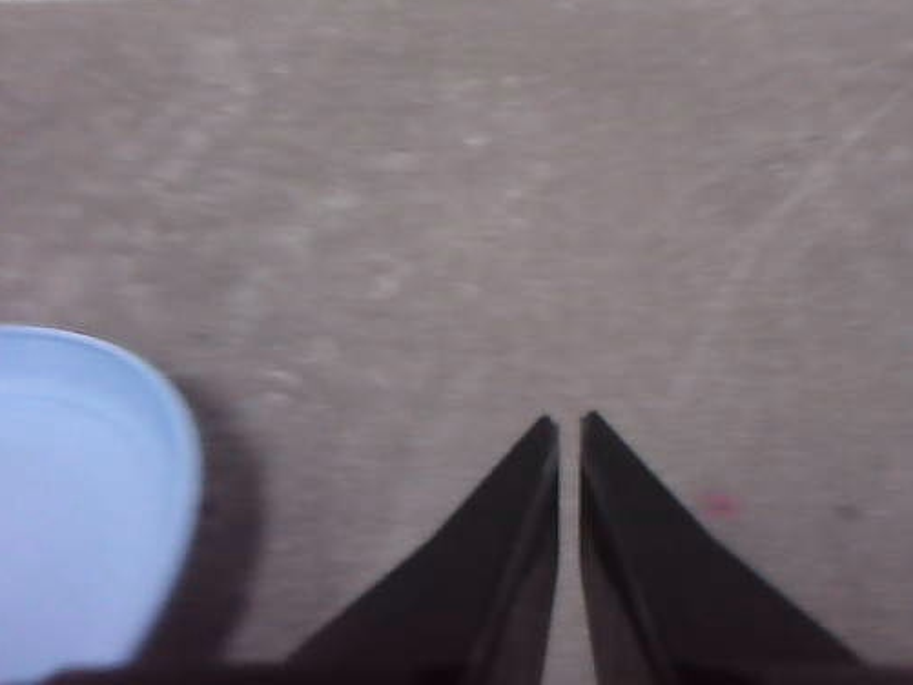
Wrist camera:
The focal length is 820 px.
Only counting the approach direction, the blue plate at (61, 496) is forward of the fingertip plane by 4.3 inches.
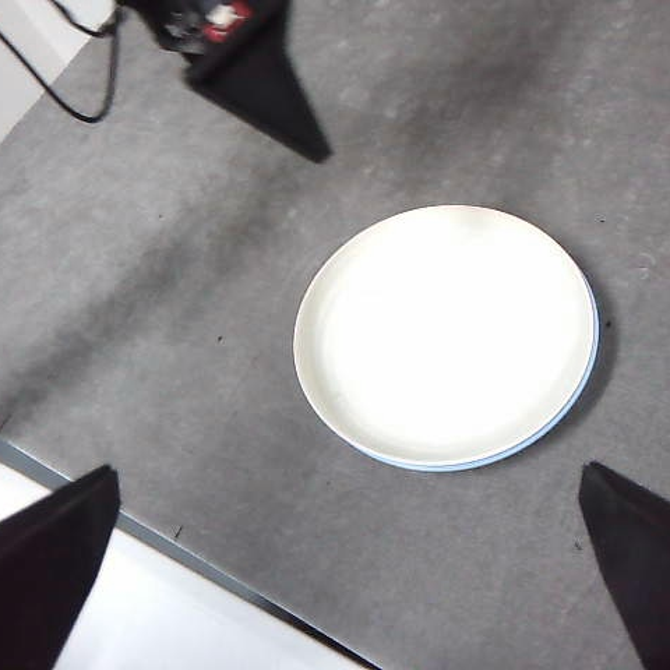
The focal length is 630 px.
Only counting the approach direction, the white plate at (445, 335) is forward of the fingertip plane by 12.4 inches.
